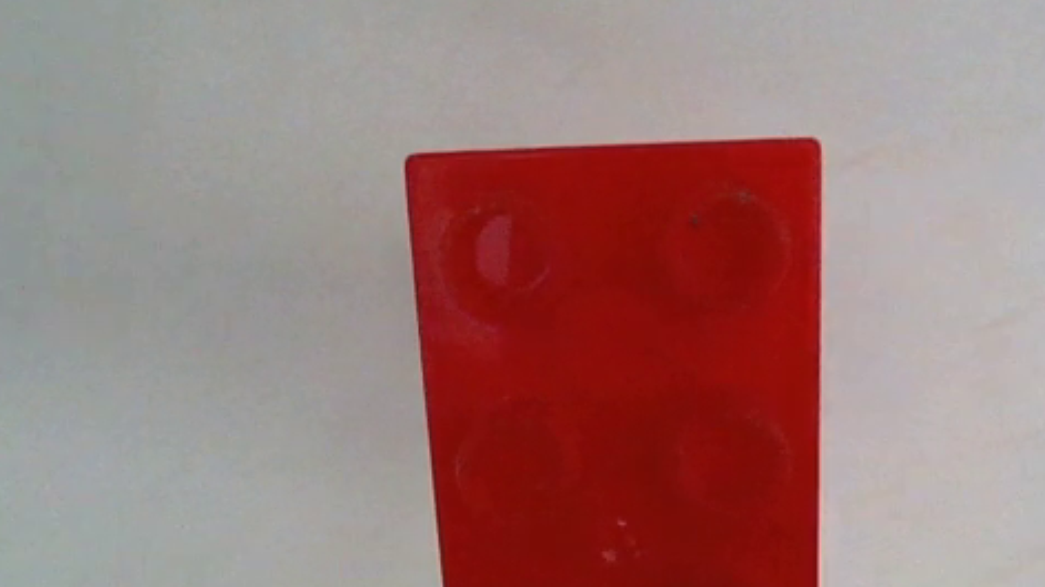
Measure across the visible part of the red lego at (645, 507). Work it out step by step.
True size ≈ 2.9 cm
Endpoints: (439, 515), (815, 501)
Apparent size = √((815 − 439)² + (515 − 501)²) = 376 px
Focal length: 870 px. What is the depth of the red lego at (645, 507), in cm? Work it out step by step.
Depth = focal length × true size / apparent size = 870 × 2.9 / 376 = 6.7 cm
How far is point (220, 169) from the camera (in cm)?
14.1
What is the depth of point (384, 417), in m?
0.149
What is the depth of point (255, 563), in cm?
14.8
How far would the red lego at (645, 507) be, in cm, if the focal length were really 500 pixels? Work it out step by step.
Depth = focal length × true size / apparent size = 500 × 2.9 / 376 = 3.9 cm
